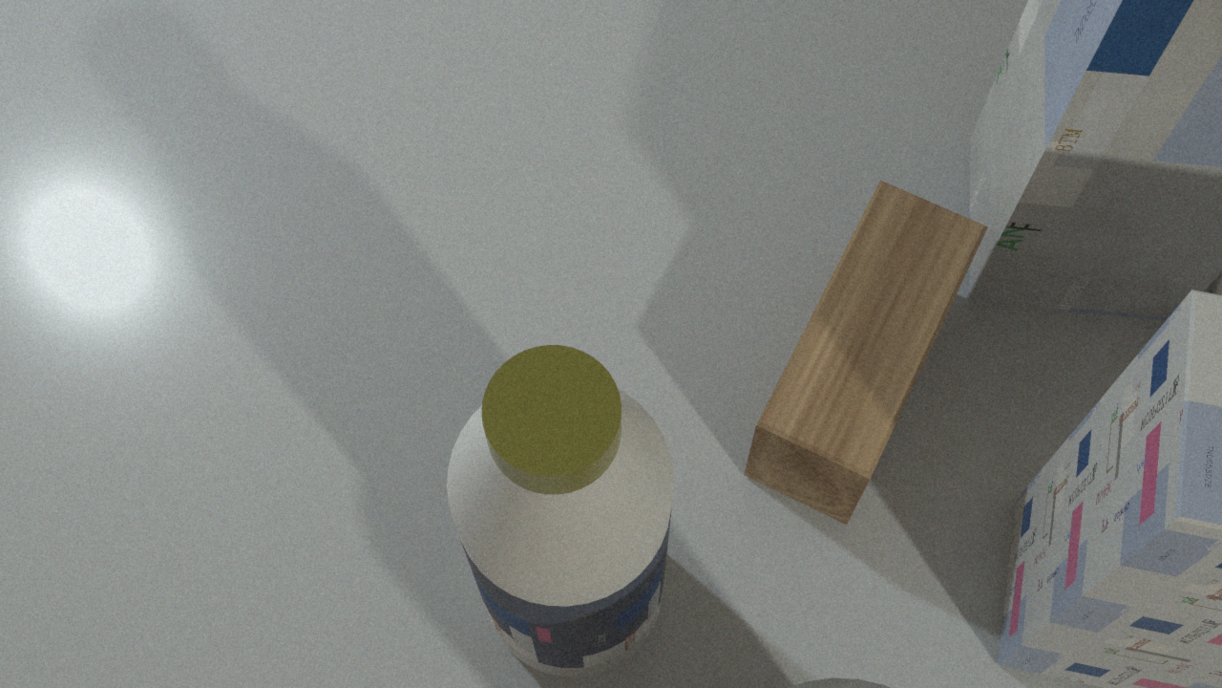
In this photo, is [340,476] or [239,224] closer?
[340,476]

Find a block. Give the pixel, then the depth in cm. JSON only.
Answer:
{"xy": [862, 352], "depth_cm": 44.2}

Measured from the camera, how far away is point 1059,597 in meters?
0.395

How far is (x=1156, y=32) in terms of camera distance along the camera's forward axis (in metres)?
0.356

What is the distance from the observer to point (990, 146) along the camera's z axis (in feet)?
1.605

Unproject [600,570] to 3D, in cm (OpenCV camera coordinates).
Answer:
(-0.2, 5.3, 35.0)

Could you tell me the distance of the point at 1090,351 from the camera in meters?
0.496

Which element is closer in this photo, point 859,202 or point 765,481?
point 765,481

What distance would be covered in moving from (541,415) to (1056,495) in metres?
0.177

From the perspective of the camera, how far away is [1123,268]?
0.469 metres

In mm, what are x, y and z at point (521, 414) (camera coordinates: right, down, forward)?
(-19, 15, 318)

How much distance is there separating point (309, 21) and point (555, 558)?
283mm

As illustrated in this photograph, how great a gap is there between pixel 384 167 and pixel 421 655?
0.173 m

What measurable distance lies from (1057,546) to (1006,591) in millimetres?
59

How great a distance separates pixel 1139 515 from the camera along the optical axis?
33.6cm

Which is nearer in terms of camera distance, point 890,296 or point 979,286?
point 890,296

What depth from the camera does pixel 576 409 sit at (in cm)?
31.8

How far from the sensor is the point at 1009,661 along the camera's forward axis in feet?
1.471
